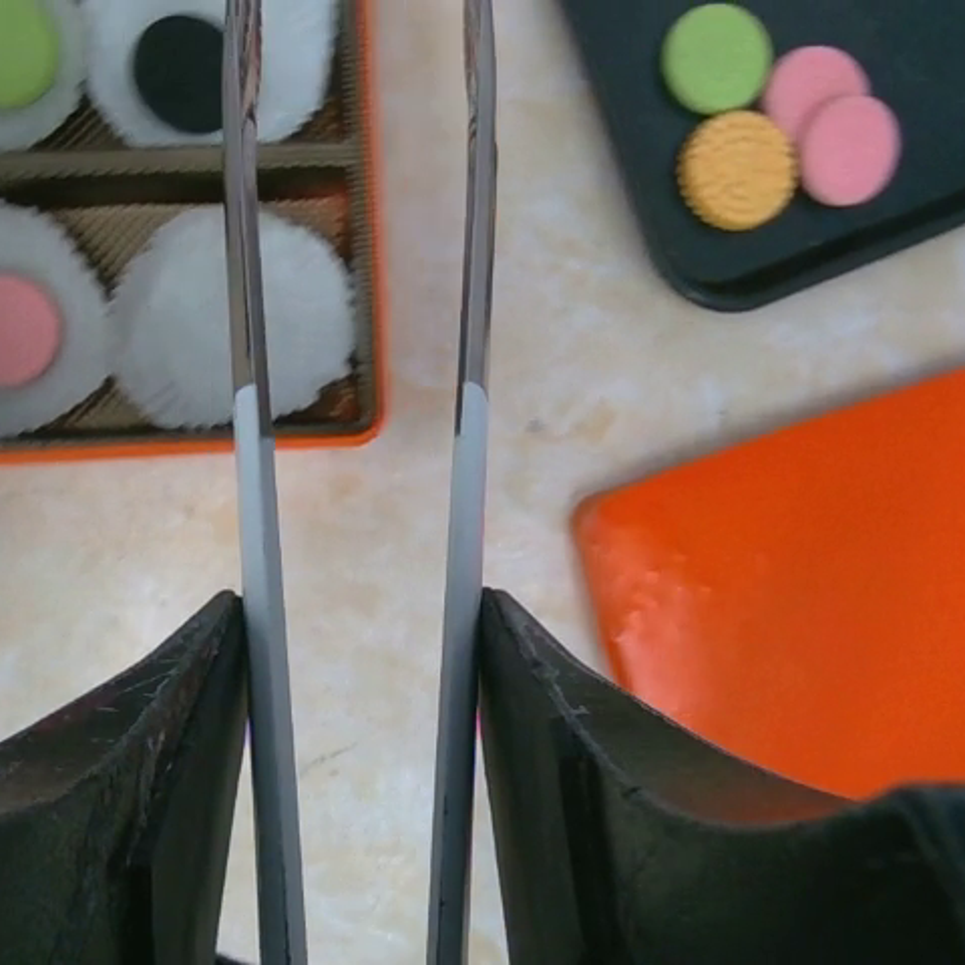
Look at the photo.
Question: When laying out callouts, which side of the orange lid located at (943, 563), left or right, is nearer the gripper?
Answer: left

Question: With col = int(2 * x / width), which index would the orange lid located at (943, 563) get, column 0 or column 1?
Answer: column 1

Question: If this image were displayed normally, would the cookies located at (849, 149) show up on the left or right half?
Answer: right

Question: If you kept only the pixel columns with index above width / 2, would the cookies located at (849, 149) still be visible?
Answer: yes

